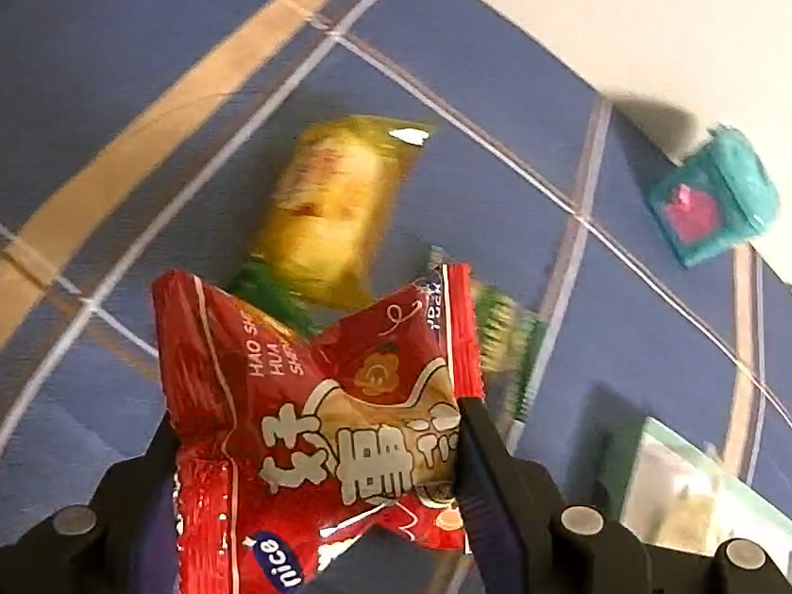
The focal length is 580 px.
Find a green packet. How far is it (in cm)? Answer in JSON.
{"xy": [510, 331], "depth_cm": 27.2}
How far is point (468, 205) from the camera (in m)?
0.321
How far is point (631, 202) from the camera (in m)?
0.392
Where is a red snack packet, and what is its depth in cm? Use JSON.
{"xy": [305, 442], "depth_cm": 10.2}
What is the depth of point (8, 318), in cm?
20.6
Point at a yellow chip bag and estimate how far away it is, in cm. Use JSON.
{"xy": [336, 191], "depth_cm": 23.7}
